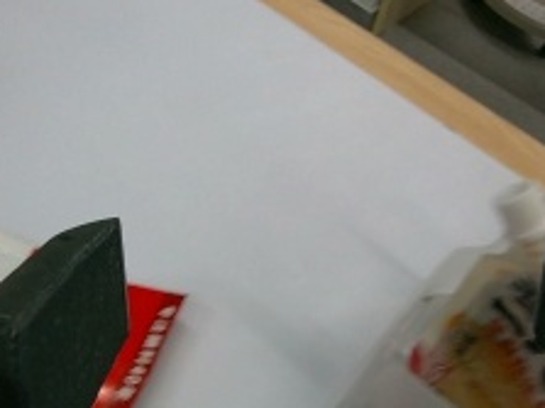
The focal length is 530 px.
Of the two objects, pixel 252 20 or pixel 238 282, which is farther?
pixel 252 20

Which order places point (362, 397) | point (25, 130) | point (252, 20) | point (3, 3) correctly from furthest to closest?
1. point (252, 20)
2. point (3, 3)
3. point (25, 130)
4. point (362, 397)

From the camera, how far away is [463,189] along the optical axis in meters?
0.421

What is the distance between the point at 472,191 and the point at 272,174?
6.43 inches

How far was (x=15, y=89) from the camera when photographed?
39.8 cm

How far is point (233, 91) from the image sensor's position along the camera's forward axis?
0.441 metres

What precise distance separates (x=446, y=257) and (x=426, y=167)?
0.087m

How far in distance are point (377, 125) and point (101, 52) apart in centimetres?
23.7

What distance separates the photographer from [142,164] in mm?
376

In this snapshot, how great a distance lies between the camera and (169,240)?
34.1 cm

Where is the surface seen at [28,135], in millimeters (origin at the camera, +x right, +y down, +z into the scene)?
(-170, -48, 373)

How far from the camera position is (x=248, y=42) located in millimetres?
488

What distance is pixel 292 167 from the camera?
40.0 centimetres

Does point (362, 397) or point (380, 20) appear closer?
point (362, 397)

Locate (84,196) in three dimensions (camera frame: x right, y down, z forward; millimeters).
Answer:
(-123, -5, 350)

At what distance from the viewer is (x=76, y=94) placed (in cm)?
40.6

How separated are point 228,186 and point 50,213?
0.118 meters

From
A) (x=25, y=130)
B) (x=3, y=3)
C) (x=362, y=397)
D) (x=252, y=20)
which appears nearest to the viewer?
(x=362, y=397)

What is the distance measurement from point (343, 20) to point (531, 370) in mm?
453

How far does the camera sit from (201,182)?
0.375m

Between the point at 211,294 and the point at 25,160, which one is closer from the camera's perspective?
the point at 211,294

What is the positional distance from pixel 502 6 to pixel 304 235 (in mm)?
1699

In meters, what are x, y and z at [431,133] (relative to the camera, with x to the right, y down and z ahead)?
(0.138, -0.061, 0.457)
